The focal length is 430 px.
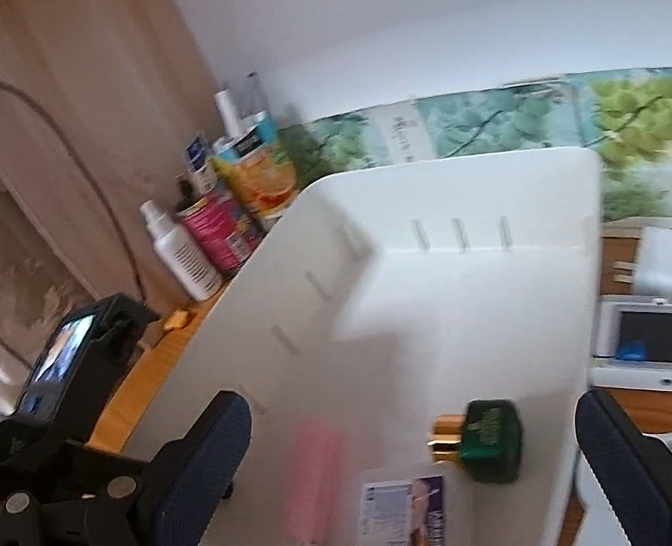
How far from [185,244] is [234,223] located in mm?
63

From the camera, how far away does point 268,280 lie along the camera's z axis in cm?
34.5

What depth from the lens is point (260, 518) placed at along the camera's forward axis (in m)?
0.252

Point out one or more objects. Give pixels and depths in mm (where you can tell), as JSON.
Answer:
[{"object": "white bin", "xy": [478, 201], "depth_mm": 311}, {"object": "pink cylinder", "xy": [310, 484], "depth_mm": 247}, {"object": "clear dental floss box", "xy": [409, 539]}, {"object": "screen", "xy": [664, 346], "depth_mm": 179}, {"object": "gold cap", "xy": [448, 439], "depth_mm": 210}]

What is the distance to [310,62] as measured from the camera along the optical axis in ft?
1.421

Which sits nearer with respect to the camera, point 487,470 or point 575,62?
point 487,470

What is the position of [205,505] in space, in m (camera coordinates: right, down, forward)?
(-0.031, 0.051, 0.083)

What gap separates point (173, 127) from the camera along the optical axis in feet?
1.578

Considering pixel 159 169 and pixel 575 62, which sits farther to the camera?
pixel 159 169

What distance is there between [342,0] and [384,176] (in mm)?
192

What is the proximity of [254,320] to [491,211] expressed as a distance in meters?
0.204

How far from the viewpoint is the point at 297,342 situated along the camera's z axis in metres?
0.361

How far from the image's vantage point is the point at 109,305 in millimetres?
199

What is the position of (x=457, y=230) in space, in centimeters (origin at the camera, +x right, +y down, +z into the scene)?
(10.0, -3.5, 34.2)

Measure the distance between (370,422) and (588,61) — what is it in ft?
1.088

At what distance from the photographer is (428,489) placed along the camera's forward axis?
0.208 metres

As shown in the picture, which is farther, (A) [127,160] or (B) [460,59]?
(A) [127,160]

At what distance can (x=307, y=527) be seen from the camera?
22.3 centimetres
